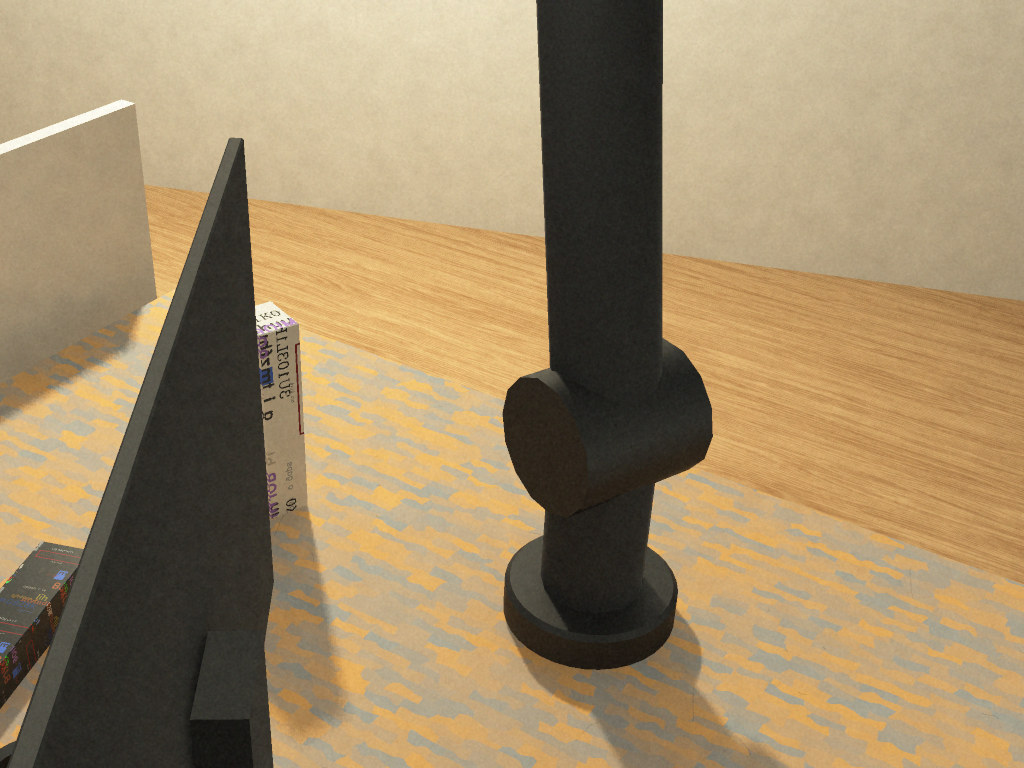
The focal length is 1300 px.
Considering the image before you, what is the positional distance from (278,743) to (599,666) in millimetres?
242

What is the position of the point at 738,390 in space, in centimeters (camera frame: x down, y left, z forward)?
(1.4, -47.2, 271.0)

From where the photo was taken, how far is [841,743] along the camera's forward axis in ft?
3.058

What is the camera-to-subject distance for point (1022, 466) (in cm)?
251.7

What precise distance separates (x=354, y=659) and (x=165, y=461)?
0.511 m

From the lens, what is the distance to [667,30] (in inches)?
116.90

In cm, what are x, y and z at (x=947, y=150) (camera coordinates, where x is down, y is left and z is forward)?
(-53.4, -99.6, 297.3)

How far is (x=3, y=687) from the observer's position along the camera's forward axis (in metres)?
0.923

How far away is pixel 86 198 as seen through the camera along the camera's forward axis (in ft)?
4.544

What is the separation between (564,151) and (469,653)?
0.395 metres

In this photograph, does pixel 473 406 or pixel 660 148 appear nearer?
pixel 660 148

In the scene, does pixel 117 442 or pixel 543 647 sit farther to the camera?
pixel 117 442

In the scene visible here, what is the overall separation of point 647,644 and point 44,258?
0.774 meters

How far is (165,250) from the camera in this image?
314.6 centimetres

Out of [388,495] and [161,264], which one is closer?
[388,495]

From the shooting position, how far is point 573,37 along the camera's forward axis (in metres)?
0.797

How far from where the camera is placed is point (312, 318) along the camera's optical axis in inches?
113.86
